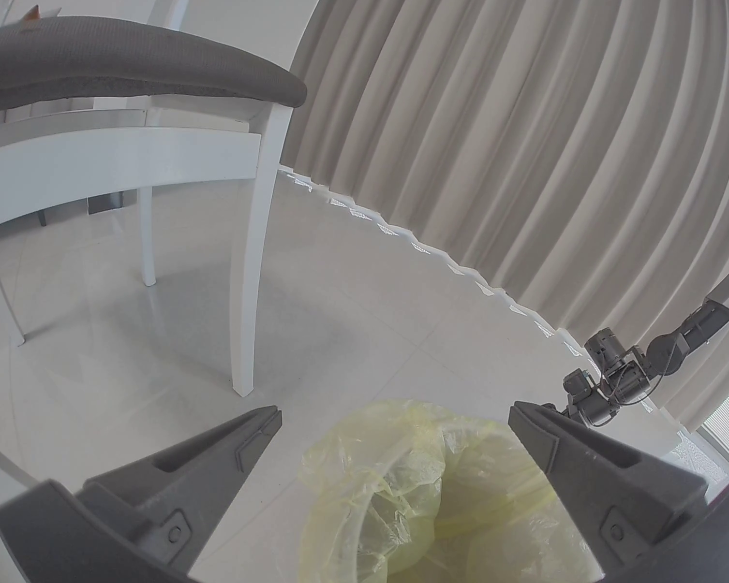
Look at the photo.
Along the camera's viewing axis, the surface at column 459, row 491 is 22.5 centimetres out.
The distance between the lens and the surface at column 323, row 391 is 46.6 centimetres.
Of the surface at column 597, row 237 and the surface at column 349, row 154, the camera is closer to the surface at column 597, row 237.
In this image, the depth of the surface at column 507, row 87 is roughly 85.2 centimetres.
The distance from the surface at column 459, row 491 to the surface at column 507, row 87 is 145.4 centimetres.
